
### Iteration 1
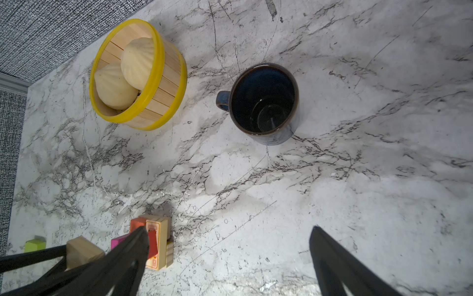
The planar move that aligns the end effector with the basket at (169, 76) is 9.0 centimetres left and 5.7 centimetres up.

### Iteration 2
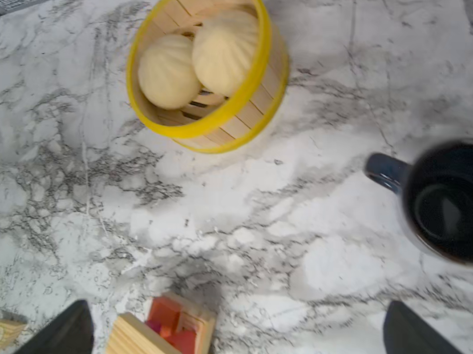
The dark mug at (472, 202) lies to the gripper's right.

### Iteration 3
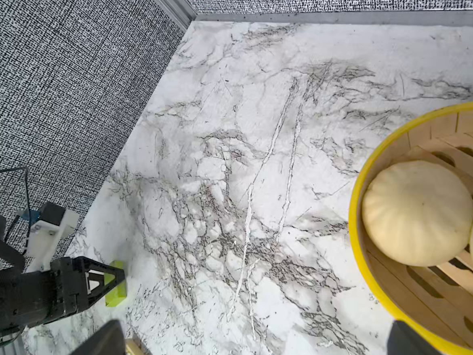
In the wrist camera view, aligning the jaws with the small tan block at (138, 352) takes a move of 15.6 centimetres left and 26.5 centimetres down.

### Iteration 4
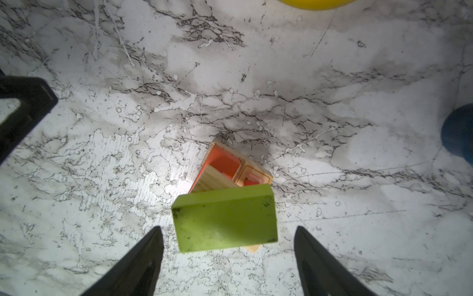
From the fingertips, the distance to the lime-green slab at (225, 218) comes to 0.9 centimetres.
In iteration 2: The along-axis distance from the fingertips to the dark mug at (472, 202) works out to 10.9 centimetres.
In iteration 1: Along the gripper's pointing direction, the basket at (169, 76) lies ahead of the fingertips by 21.0 centimetres.
